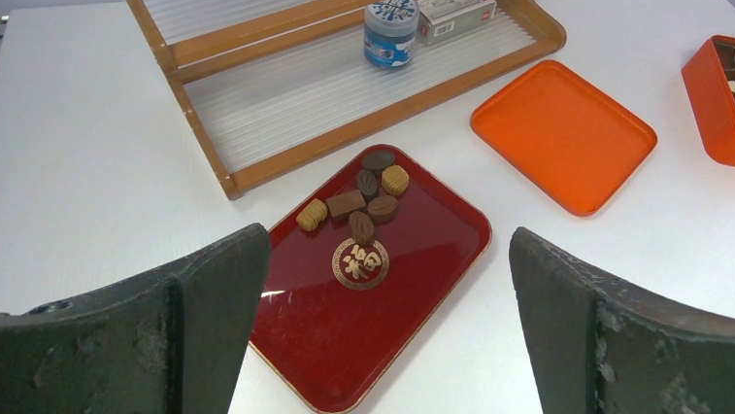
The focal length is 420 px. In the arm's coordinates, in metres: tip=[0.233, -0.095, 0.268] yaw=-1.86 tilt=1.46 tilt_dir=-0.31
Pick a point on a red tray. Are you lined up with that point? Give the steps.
Red tray: at (332, 331)
Spot straight below the gripper: (362, 363)
Error right in the image ≈ -0.029 m
Error up in the image ≈ 0.026 m
Image right, in the arm's axes = (cos(yaw), sin(yaw)) = (cos(-1.86), sin(-1.86)) = (-0.285, -0.958)
Image up, in the arm's axes = (-sin(yaw), cos(yaw)) = (0.958, -0.285)
Move = error right × image right + error up × image up = -0.029 × (-0.285, -0.958) + 0.026 × (0.958, -0.285) = (0.033, 0.020) m
New position = tip + move = (0.233, -0.095) + (0.033, 0.020) = (0.266, -0.075) m
Length of the move = √(0.033² + 0.020²) = 0.039 m
Lined up (within 0.02 m)? 0.039 ≥ 0.02, so no
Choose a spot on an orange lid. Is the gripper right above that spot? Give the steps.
Orange lid: at (564, 132)
Spot straight below the gripper: (362, 363)
Error right in the image ≈ 0.239 m
Error up in the image ≈ 0.278 m
Image right, in the arm's axes = (cos(yaw), sin(yaw)) = (cos(-1.86), sin(-1.86)) = (-0.285, -0.958)
Image up, in the arm's axes = (-sin(yaw), cos(yaw)) = (0.958, -0.285)
Move = error right × image right + error up × image up = 0.239 × (-0.285, -0.958) + 0.278 × (0.958, -0.285) = (0.198, -0.308) m
New position = tip + move = (0.233, -0.095) + (0.198, -0.308) = (0.431, -0.403) m
Length of the move = √(0.198² + (-0.308)²) = 0.366 m
Lined up (within 0.02 m)? 0.366 ≥ 0.02, so no
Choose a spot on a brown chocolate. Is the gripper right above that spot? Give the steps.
Brown chocolate: at (347, 202)
Spot straight below the gripper: (362, 363)
Error right in the image ≈ -0.025 m
Error up in the image ≈ 0.150 m
Image right, in the arm's axes = (cos(yaw), sin(yaw)) = (cos(-1.86), sin(-1.86)) = (-0.285, -0.958)
Image up, in the arm's axes = (-sin(yaw), cos(yaw)) = (0.958, -0.285)
Move = error right × image right + error up × image up = -0.025 × (-0.285, -0.958) + 0.150 × (0.958, -0.285) = (0.151, -0.019) m
New position = tip + move = (0.233, -0.095) + (0.151, -0.019) = (0.384, -0.114) m
Length of the move = √(0.151² + (-0.019)²) = 0.152 m
Lined up (within 0.02 m)? 0.152 ≥ 0.02, so no
